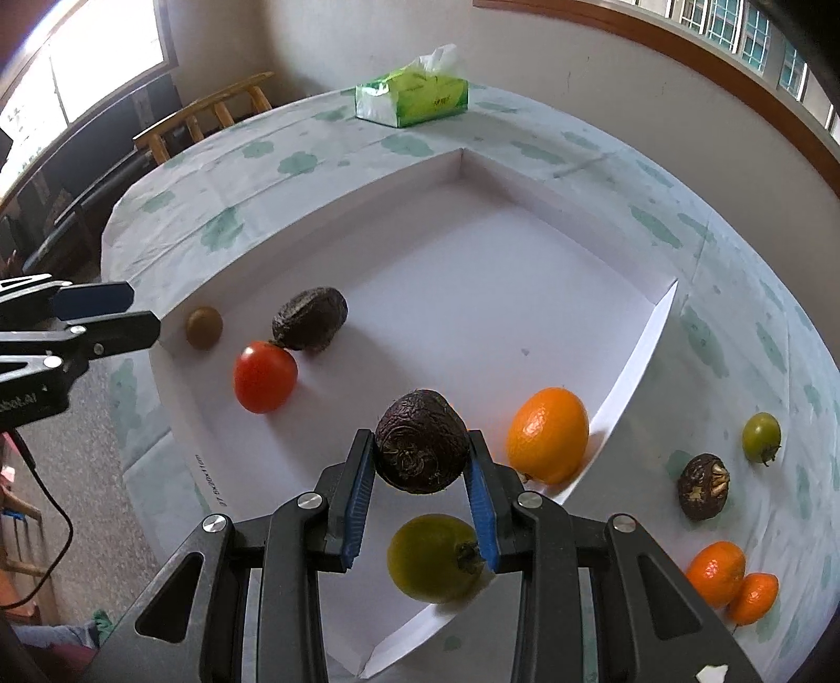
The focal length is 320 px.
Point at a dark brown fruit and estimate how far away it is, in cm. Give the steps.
Location: (421, 437)
Opposite edges: (381, 476), (457, 414)
Apparent size = sqrt((457 - 381)**2 + (476 - 414)**2) = 98 px
True size ~ 3.4 cm
Distance = focal length * true size / apparent size = 320 * 3.4 / 98 = 11.1 cm
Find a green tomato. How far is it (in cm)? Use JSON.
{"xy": [436, 563], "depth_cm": 9.1}
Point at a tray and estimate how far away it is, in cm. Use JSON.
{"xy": [485, 290], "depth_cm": 19.1}
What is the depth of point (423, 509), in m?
0.13
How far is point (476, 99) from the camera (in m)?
0.42
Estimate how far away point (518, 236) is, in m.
0.22
